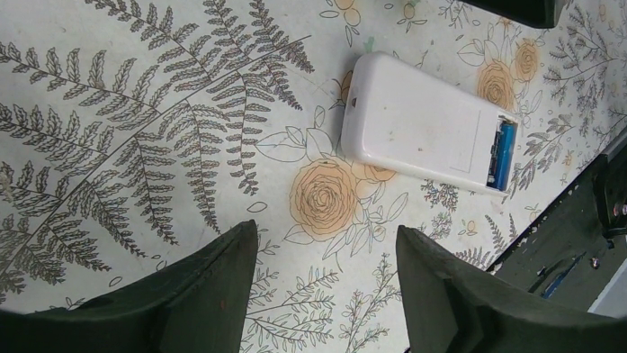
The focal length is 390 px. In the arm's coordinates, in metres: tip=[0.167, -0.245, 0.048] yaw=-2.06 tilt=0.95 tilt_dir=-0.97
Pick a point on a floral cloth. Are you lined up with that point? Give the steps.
Floral cloth: pixel (152, 79)
Spot straight below the gripper: (282, 222)
Offset right in the picture ≈ -0.056 m
Offset up in the picture ≈ 0.060 m
Picture right, in the arm's axes = (cos(yaw), sin(yaw)) = (cos(-2.06), sin(-2.06)) = (-0.470, -0.883)
Picture up, in the arm's axes = (-sin(yaw), cos(yaw)) = (0.883, -0.470)
Move = offset right × picture right + offset up × picture up = -0.056 × (-0.470, -0.883) + 0.060 × (0.883, -0.470) = (0.079, 0.021) m
New position = tip + move = (0.167, -0.245) + (0.079, 0.021) = (0.246, -0.224) m
Length of the move = √(0.079² + 0.021²) = 0.082 m
Lined up (within 0.02 m)? 0.082 ≥ 0.02, so no
